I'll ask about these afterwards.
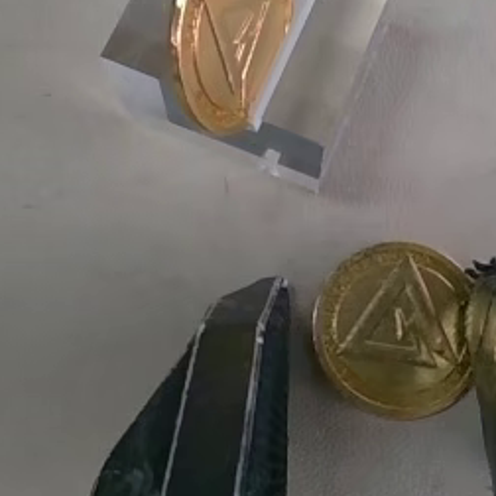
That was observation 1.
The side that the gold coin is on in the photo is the right.
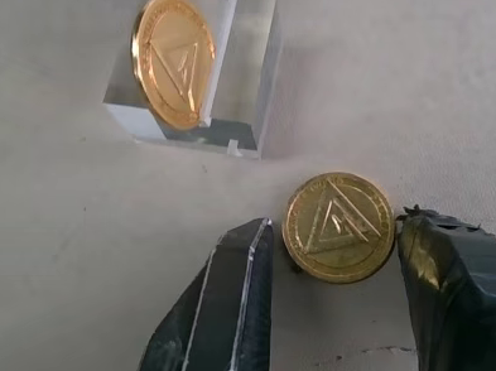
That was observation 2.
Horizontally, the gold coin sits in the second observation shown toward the right.
